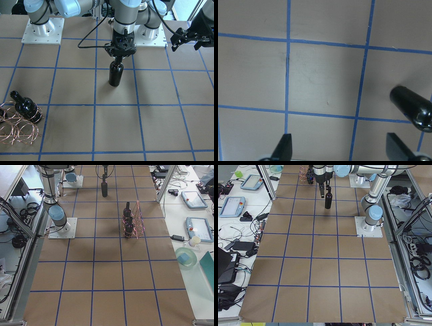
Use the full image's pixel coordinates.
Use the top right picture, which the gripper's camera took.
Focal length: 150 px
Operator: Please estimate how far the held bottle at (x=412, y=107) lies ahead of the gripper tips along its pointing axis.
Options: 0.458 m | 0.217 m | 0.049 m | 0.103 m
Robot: 0.217 m
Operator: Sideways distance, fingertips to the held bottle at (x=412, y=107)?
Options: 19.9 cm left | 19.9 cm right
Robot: 19.9 cm right
